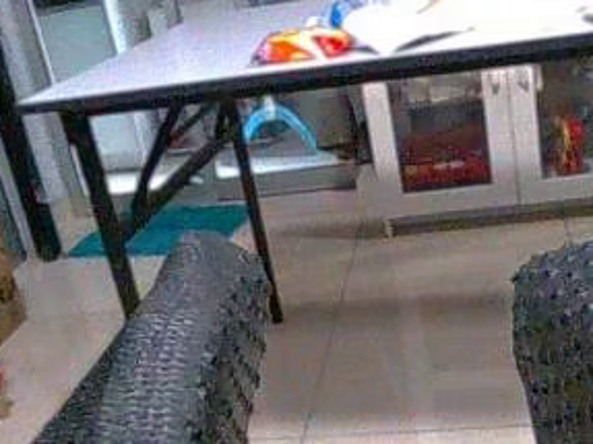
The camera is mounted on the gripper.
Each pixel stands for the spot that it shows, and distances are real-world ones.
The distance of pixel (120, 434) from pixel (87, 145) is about 1114 mm.
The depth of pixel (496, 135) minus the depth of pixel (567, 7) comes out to 1025 mm.
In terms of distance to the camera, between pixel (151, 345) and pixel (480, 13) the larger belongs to pixel (480, 13).
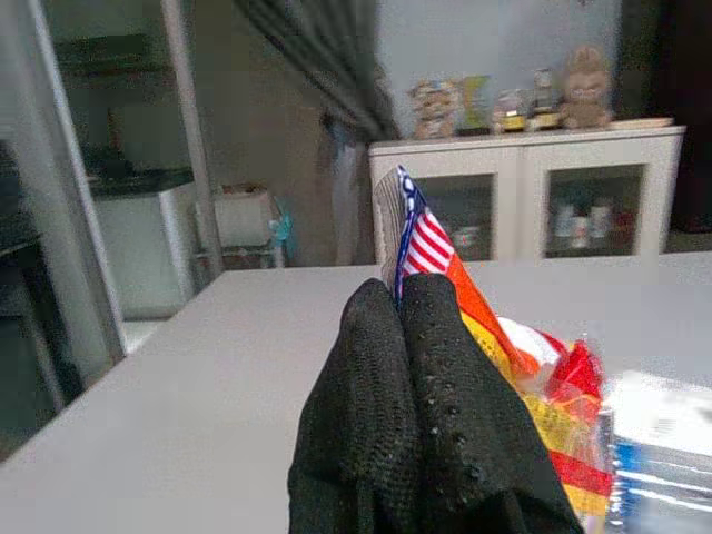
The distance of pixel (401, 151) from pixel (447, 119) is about 286 mm.
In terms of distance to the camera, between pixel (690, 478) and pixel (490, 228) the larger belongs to pixel (490, 228).
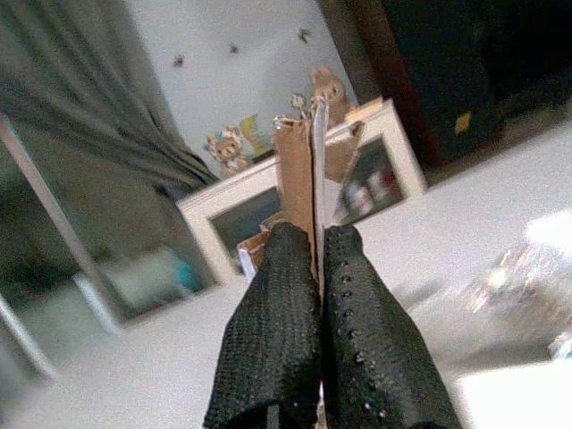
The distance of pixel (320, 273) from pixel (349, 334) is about 24 mm.
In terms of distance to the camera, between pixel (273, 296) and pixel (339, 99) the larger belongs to pixel (339, 99).
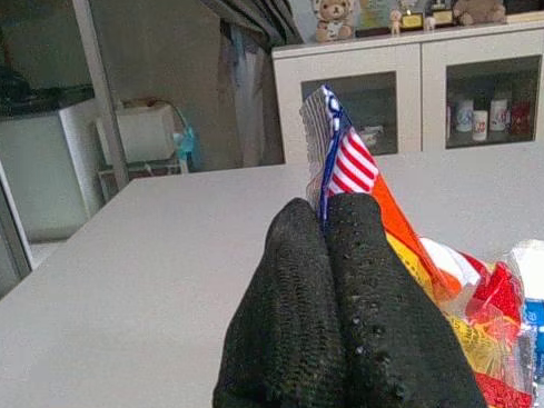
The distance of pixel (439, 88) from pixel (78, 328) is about 962 mm.
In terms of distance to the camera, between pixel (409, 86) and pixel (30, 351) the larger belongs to pixel (409, 86).
